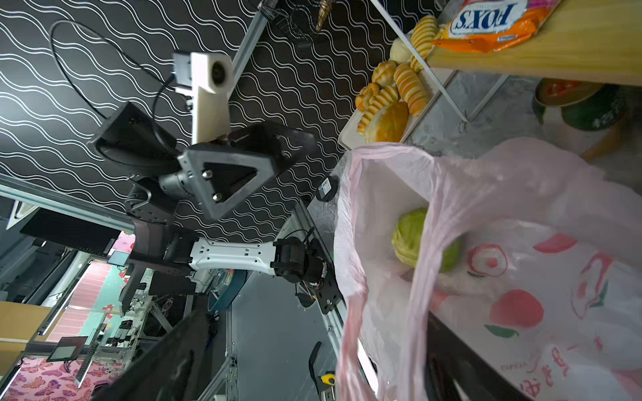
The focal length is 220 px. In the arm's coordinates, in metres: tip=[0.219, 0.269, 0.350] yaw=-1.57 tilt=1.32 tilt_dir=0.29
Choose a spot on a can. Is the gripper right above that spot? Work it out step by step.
Can: at (567, 101)
Where the gripper would land: (524, 372)
Gap right in the picture ≈ 0.173 m
Gap up in the picture ≈ 0.199 m
Picture right, in the arm's axes = (cos(yaw), sin(yaw)) = (cos(-1.57), sin(-1.57)) = (0.001, -1.000)
Picture up, in the arm's axes = (-sin(yaw), cos(yaw)) = (1.000, 0.001)
Move = gap right × picture right + gap up × picture up = 0.173 × (0.001, -1.000) + 0.199 × (1.000, 0.001) = (0.199, -0.173) m
Target = tip + move = (0.219, 0.269) + (0.199, -0.173) = (0.418, 0.096) m
Length of the move = √(0.199² + (-0.173)²) = 0.264 m
Lined up (within 0.02 m)? 0.264 ≥ 0.02, so no
